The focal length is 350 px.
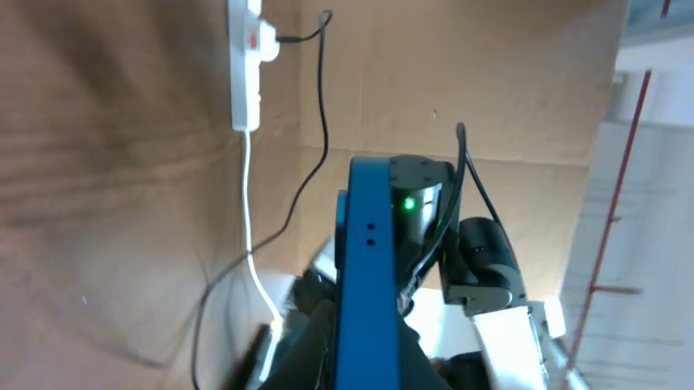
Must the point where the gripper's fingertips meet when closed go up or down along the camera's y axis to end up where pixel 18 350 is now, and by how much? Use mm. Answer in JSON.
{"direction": "down", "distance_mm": 63}

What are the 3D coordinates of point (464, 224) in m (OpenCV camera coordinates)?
(0.115, 0.029, 0.353)

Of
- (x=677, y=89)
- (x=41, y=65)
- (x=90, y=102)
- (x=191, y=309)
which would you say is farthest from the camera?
(x=677, y=89)

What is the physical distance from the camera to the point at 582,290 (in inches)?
128.08

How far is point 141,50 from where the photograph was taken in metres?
0.31

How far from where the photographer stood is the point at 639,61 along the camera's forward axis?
8.318 feet

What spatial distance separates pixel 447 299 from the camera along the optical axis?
0.32 m

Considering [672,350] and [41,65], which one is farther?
[672,350]

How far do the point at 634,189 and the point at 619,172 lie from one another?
0.20 meters

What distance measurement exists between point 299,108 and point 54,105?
0.76 meters

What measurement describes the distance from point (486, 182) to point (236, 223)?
2.212ft

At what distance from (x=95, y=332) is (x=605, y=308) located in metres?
4.07

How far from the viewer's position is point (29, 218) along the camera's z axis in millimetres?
217

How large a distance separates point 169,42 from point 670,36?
301.4 centimetres

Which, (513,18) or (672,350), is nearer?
(513,18)

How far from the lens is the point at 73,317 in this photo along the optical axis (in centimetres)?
25.6

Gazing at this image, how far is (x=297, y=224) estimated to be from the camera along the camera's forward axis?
104.9 cm

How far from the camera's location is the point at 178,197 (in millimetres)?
388

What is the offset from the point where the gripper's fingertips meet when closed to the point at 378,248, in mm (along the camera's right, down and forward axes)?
(8, -20, -5)

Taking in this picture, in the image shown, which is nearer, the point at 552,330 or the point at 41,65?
the point at 41,65

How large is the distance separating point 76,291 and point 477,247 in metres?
0.33

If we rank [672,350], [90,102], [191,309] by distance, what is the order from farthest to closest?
1. [672,350]
2. [191,309]
3. [90,102]

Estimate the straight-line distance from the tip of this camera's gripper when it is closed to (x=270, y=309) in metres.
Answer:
0.77

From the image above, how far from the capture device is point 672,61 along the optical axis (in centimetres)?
243.3

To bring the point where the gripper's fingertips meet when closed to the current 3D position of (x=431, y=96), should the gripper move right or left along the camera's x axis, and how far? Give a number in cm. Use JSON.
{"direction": "right", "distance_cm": 21.0}

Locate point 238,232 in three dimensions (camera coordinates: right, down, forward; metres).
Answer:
(-0.184, 0.061, 0.579)

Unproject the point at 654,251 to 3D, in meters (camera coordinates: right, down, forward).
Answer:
(2.674, 0.496, 3.061)
